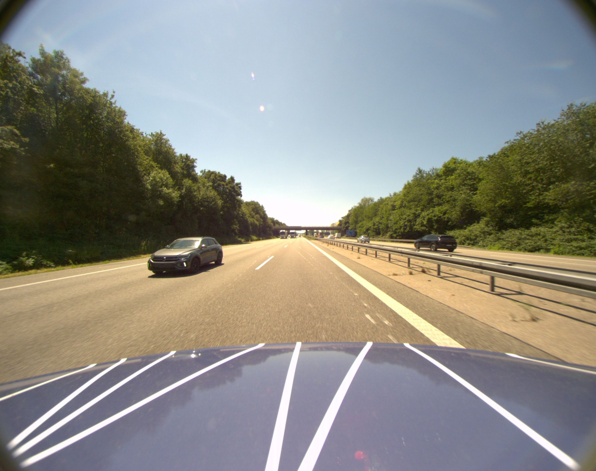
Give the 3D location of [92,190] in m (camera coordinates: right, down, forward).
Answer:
(-17.13, -3.91, 17.31)

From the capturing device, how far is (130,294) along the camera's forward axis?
6321 millimetres

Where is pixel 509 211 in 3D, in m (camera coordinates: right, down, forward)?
(30.64, -3.88, 30.54)

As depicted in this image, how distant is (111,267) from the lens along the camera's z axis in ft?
41.4

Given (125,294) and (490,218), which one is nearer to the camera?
(125,294)

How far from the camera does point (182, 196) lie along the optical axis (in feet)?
103

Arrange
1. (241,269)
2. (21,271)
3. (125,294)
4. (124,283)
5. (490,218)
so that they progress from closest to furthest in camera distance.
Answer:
(125,294) < (124,283) < (241,269) < (21,271) < (490,218)

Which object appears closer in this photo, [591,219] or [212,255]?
[212,255]

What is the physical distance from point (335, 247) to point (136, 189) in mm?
22132

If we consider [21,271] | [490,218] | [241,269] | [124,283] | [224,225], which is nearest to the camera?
[124,283]

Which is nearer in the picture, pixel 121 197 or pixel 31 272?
pixel 31 272

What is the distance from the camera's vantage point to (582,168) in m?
22.3

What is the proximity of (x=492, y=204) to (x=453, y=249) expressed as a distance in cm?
2198

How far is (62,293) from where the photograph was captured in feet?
21.7

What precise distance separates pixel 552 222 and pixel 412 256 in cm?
3035

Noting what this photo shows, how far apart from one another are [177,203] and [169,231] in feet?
13.4

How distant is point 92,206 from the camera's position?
17.1 metres

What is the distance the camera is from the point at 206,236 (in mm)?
36804

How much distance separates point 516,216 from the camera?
93.9ft

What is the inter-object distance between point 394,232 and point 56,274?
6347 cm

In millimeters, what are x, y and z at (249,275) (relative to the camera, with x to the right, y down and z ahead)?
(-2061, 1579, 8728)

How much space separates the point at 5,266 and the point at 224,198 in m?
41.1

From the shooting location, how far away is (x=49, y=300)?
5922mm
